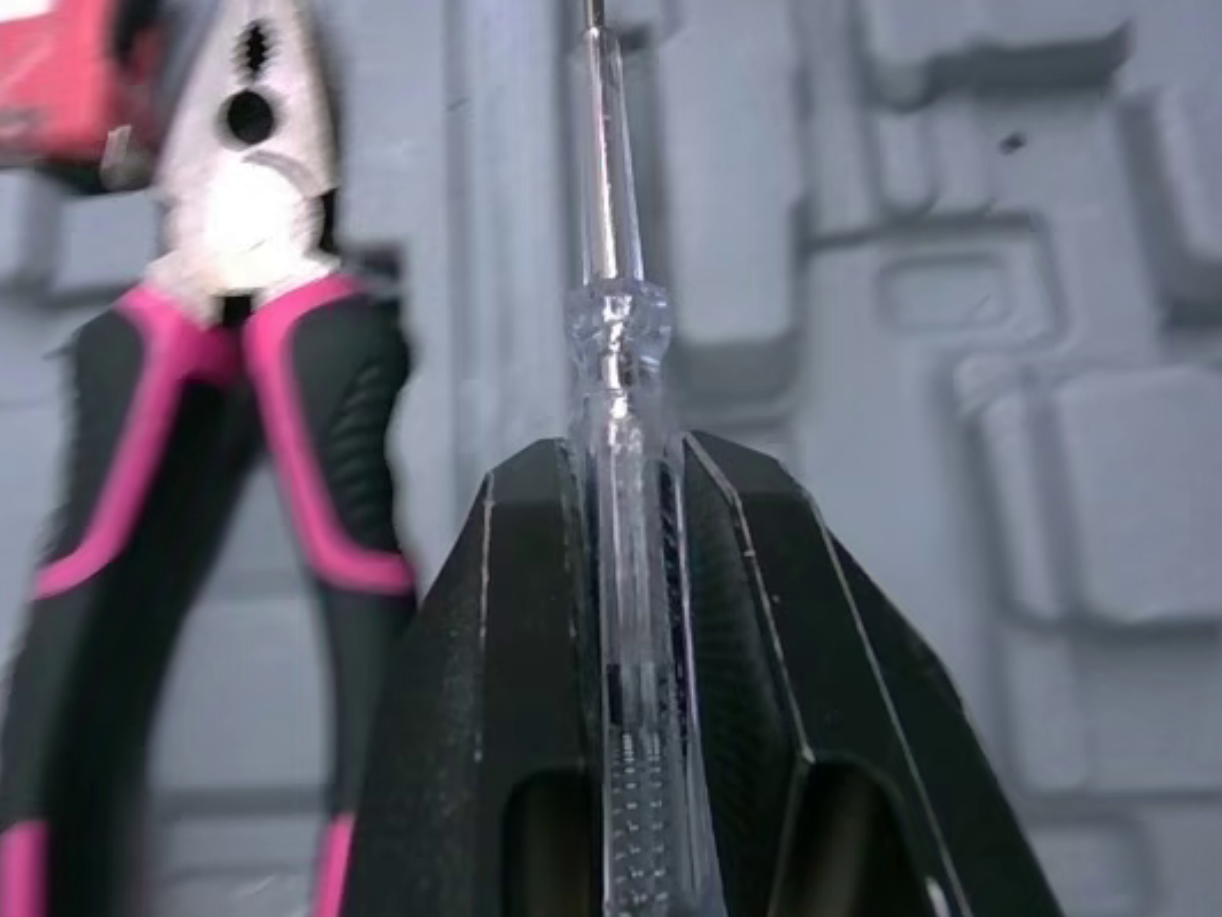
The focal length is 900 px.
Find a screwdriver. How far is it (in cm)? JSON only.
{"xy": [612, 322], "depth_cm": 11.1}
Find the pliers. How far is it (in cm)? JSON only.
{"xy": [249, 187], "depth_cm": 13.2}
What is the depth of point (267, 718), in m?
0.123
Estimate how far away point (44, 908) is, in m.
0.109
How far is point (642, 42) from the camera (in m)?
0.130
